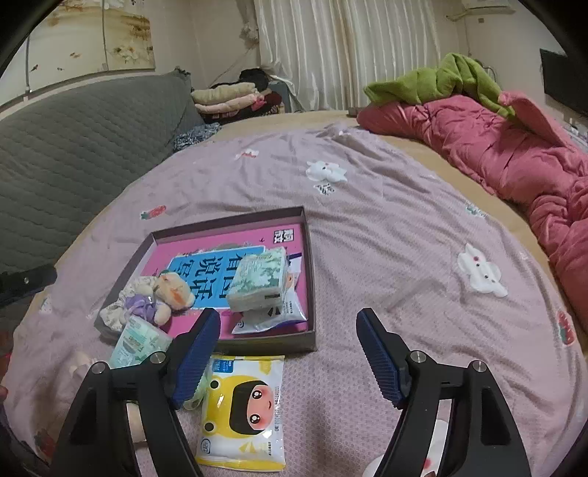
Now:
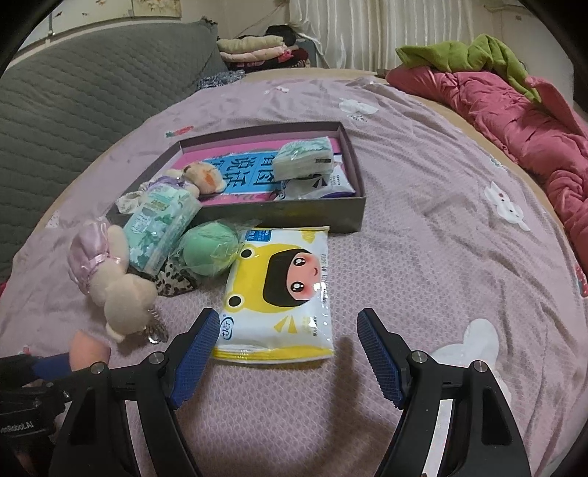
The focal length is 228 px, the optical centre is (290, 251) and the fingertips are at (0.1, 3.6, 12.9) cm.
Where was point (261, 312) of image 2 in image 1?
[229, 437]
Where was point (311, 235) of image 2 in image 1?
[268, 365]
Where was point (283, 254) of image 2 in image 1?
[244, 385]
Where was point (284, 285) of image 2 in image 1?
[245, 416]
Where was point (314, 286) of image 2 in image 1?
[268, 418]
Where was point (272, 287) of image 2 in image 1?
[236, 417]
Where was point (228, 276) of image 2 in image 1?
[202, 405]
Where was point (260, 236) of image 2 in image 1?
[224, 367]
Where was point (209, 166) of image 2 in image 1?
[176, 282]
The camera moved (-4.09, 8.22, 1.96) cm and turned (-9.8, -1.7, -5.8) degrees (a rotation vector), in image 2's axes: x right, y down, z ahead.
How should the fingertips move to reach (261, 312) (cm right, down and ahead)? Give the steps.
Same point in image 1: (229, 437)
Lens distortion: too large to triangulate
Depth ~ 13.8 cm
Right of the camera = (x - centre x) * depth / focal length = (261 - 290) * 13.8 / 228 = -1.8 cm
Down from the camera = (y - centre y) * depth / focal length = (312 - 251) * 13.8 / 228 = 3.7 cm
Offset = (right, down, depth) - fingertips = (-1.8, 3.7, 13.8) - (0.1, 3.6, 12.9) = (-1.9, 0.1, 0.9) cm
Is that point where the fingertips would close? maybe
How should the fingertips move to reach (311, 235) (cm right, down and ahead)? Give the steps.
Same point in image 1: (268, 365)
Lens distortion: too large to triangulate
Depth ~ 18.3 cm
Right of the camera = (x - centre x) * depth / focal length = (311 - 290) * 18.3 / 228 = 1.7 cm
Down from the camera = (y - centre y) * depth / focal length = (235 - 251) * 18.3 / 228 = -1.3 cm
Offset = (right, down, depth) - fingertips = (1.7, -1.3, 18.3) - (0.1, 3.6, 12.9) = (1.6, -4.9, 5.4) cm
Is that point where the fingertips would close? no
